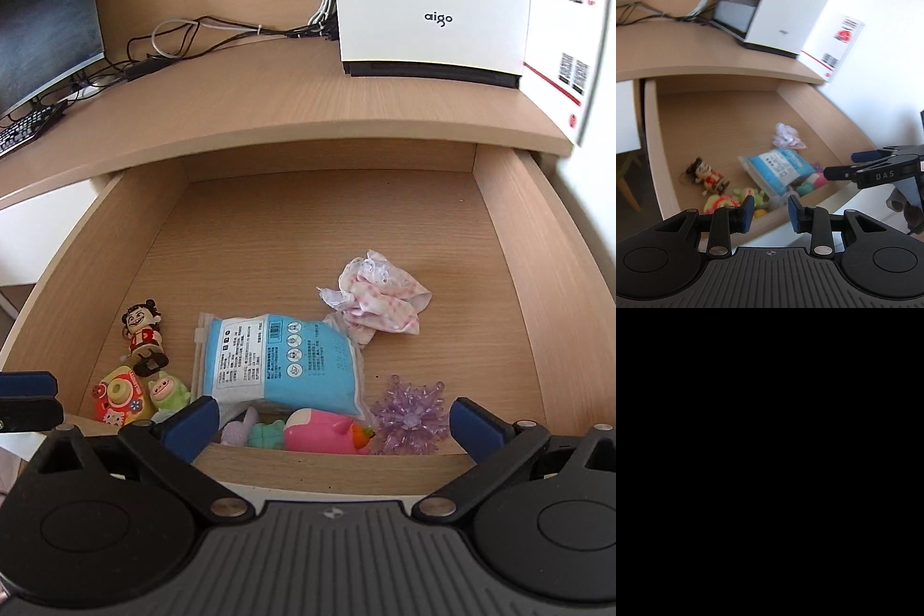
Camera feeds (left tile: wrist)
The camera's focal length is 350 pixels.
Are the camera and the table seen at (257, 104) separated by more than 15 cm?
yep
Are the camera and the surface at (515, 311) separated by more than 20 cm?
yep
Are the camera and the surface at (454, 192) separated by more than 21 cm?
yep
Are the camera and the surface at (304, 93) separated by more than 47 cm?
nope
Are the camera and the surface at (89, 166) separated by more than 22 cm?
yep
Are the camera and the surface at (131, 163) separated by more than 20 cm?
yep
